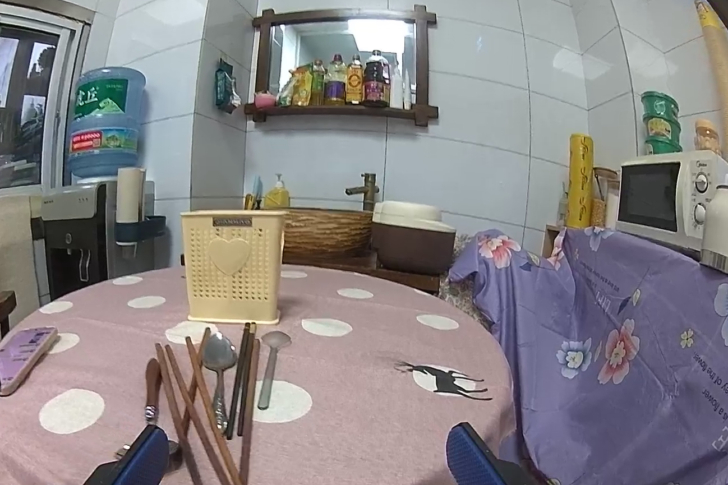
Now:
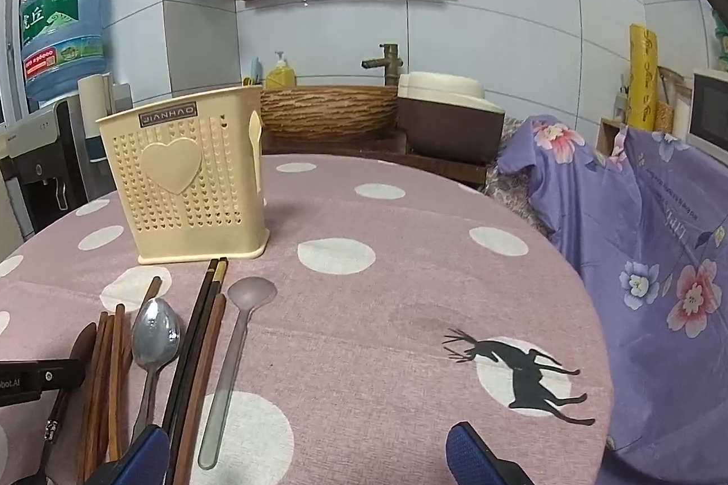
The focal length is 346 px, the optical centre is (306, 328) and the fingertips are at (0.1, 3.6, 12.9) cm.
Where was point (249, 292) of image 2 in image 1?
[275, 338]
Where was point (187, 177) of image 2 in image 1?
[237, 265]
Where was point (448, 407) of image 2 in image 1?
[397, 391]
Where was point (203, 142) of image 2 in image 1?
[253, 244]
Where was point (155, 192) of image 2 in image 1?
[213, 271]
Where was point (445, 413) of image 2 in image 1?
[395, 393]
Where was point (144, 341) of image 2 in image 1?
[219, 351]
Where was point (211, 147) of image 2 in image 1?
[256, 248]
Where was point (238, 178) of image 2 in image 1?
[271, 270]
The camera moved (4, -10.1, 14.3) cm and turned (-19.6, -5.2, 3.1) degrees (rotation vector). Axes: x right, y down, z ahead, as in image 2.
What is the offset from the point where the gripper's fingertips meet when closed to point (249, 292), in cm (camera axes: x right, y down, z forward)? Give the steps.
Same point in image 1: (275, 338)
Lens distortion: small
Corrected for the turn = (275, 338) rotated by (19.6, 5.2, -3.1) degrees = (303, 217)
Shift in y = 217 − 292 = -75 px
Pixels from centre = 217 − 328 = -111 px
Depth = (focal length × move down − pixels from centre × move ahead) / shift = (346 × (-10.1) − (-111) × 14.3) / (-75) = (-3494.6 − (-1587.3)) / (-75) = -1907.3 / (-75) = 25.4 cm
Right of the camera = (x − centre x) × depth / focal length = (249 − 306) × 25.4 / 346 = -4.2 cm
Down from the camera = (y − centre y) × depth / focal length = (292 − 328) × 25.4 / 346 = -2.6 cm
Offset = (right, down, depth) − fingertips = (-4.2, -2.6, 25.4) − (0.1, 3.6, 12.9) = (-4.3, -6.2, 12.5) cm
Between the fingers? no
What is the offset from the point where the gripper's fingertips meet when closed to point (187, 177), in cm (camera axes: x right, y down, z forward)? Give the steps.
Same point in image 1: (237, 265)
Lens distortion: too large to triangulate
Depth ≈ 25.9 cm
Right of the camera ≈ -10.1 cm
Down from the camera ≈ -12.8 cm
Offset = (right, down, depth) − fingertips = (-10.1, -12.8, 25.9) − (0.1, 3.6, 12.9) = (-10.2, -16.4, 13.0) cm
Between the fingers? no
